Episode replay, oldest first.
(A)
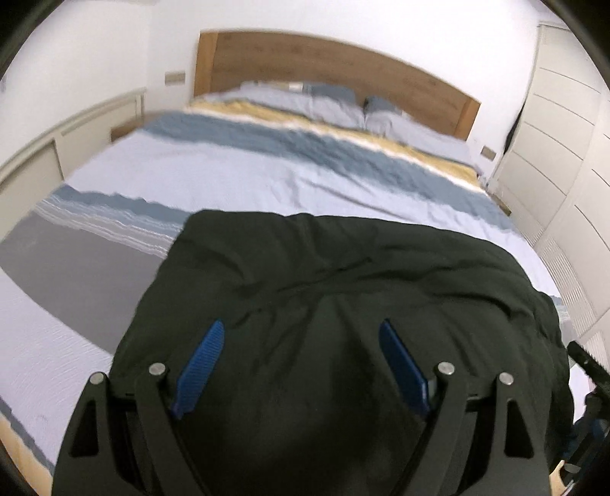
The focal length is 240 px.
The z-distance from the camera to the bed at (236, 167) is 20 inches.
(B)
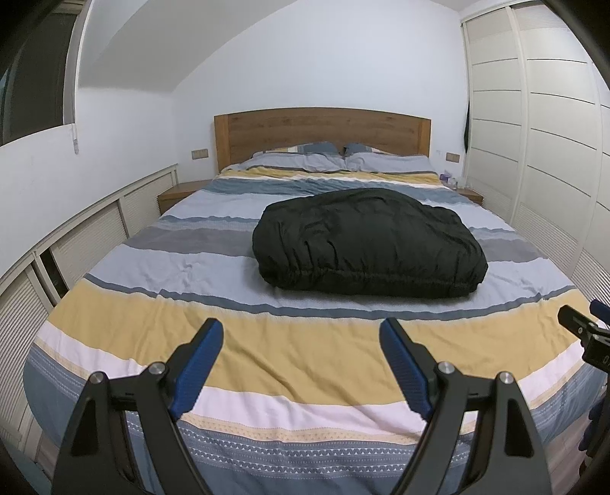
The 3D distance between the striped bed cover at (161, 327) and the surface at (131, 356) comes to 3 inches.
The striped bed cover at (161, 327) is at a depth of 15 inches.
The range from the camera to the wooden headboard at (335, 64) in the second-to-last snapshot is 40 inches.
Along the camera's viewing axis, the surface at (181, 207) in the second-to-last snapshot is 14 inches out.
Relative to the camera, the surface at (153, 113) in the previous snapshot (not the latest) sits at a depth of 46 inches.
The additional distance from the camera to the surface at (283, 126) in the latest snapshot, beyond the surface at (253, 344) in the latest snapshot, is 52 inches.
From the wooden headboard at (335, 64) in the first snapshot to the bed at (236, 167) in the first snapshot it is 43 inches.
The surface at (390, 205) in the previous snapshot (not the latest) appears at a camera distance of 20 inches.
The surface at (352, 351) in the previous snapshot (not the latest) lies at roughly 5 inches from the camera.
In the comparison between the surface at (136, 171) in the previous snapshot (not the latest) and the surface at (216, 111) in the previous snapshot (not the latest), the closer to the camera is the surface at (136, 171) in the previous snapshot (not the latest).
